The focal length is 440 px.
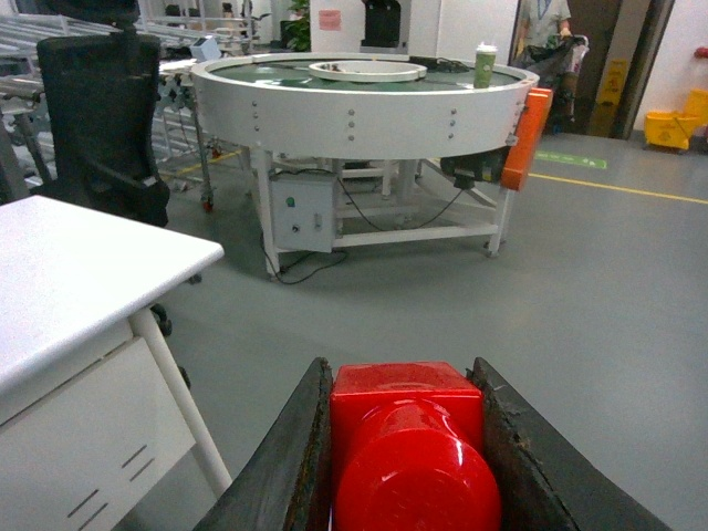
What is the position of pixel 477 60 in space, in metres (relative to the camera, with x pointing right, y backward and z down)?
(0.492, -1.843, -0.901)

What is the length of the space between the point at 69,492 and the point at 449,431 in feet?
2.669

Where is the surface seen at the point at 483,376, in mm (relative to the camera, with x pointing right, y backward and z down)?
(25, -91, 21)

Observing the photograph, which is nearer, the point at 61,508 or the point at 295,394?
the point at 295,394

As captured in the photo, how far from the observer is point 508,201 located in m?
2.189

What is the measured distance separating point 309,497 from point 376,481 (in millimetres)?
11

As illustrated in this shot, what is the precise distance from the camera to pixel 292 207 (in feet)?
6.087

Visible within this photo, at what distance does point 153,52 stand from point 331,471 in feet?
5.705

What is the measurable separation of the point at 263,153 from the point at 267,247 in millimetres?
419

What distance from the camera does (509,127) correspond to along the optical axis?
186.0 centimetres

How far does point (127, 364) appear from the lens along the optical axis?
2.437 feet

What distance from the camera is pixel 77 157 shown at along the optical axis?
4.404ft

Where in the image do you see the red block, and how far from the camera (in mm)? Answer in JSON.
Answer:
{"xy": [408, 448], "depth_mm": 71}

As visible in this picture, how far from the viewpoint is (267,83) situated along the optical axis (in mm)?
1943

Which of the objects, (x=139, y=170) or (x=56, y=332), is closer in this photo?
(x=56, y=332)

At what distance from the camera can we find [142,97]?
59.51 inches

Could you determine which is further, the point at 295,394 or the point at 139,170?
the point at 139,170

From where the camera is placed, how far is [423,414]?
0.078m
